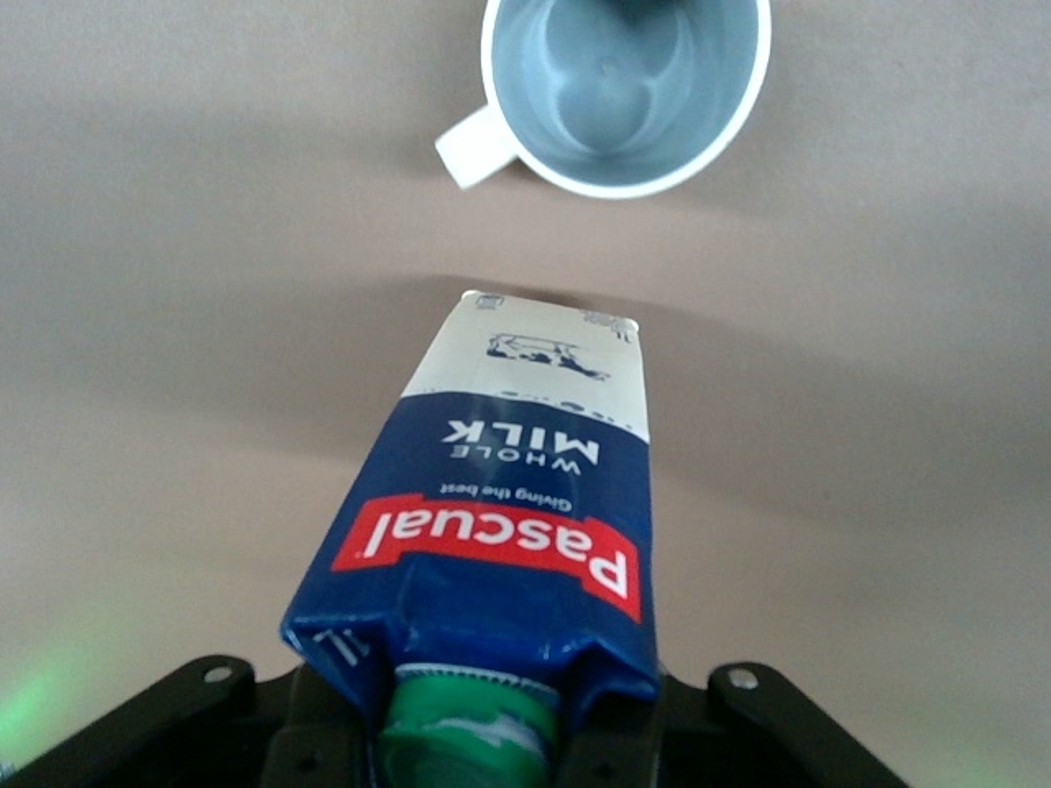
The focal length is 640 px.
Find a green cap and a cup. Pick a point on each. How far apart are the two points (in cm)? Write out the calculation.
Green cap: at (462, 731), depth ≈ 10.2 cm
Cup: at (618, 97), depth ≈ 27.5 cm
Difference in the image plane ≈ 19.1 cm
Depth difference = 27.5 - 10.2 = 17.3 cm
Total distance = sqrt(difference in the image plane^2 + depth difference^2) = sqrt(19.1^2 + 17.3^2) = 25.8 cm
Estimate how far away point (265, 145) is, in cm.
29.2
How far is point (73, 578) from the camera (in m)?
0.418
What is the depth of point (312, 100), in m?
0.282
